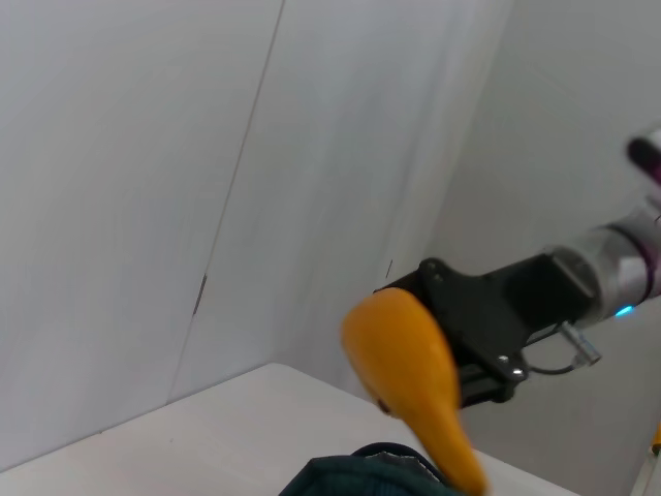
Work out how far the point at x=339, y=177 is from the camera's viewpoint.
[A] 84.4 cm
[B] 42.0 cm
A

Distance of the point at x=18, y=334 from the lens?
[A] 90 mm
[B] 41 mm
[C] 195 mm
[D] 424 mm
D

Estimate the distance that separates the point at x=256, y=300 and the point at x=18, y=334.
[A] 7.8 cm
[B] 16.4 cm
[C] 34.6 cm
C

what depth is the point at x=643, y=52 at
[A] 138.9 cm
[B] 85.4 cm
A

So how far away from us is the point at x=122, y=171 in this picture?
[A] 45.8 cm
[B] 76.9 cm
A

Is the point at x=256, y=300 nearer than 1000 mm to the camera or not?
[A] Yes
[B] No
A

